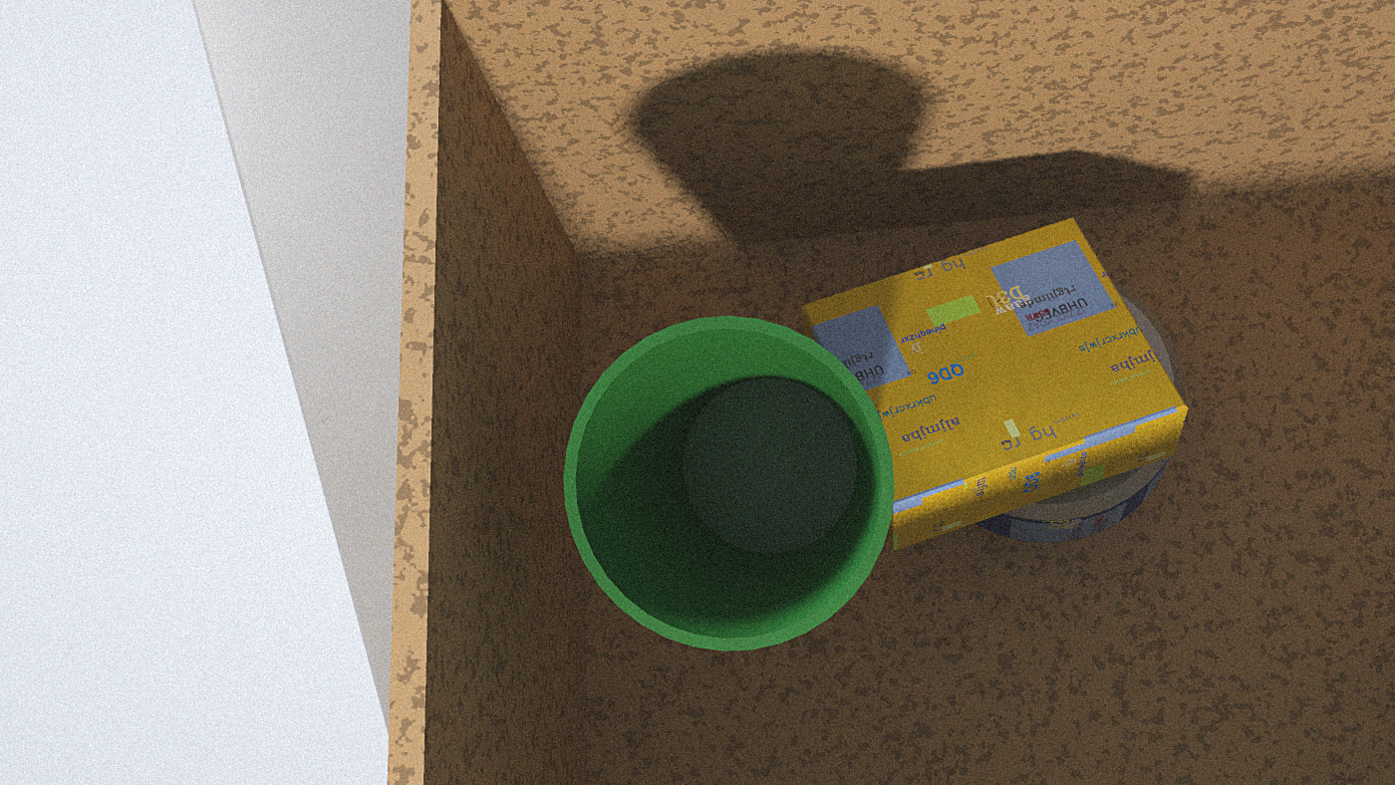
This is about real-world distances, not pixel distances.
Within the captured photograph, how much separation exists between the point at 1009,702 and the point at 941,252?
0.16 meters

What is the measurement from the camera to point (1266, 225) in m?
0.53

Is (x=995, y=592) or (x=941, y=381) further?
(x=995, y=592)

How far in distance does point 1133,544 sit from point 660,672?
15.8cm

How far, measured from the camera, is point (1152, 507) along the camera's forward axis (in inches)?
19.97

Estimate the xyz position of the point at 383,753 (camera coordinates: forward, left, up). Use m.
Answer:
(1.251, 0.250, -0.287)

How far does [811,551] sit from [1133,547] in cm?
12.9

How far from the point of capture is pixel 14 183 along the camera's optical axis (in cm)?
149.3

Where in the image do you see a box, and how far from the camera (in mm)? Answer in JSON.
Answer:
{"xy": [1001, 378], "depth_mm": 452}

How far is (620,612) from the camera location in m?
0.52

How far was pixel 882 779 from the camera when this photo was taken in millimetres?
491

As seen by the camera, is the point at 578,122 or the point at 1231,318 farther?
the point at 1231,318

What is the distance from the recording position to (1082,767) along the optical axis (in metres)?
0.48

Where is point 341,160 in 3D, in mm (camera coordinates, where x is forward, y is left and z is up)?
(603, 136, 89)

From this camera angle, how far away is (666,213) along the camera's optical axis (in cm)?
53.7

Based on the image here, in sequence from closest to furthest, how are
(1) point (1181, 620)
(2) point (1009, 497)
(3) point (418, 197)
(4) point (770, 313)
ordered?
(3) point (418, 197), (2) point (1009, 497), (1) point (1181, 620), (4) point (770, 313)

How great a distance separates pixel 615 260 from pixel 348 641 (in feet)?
2.64

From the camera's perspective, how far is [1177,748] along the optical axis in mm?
481
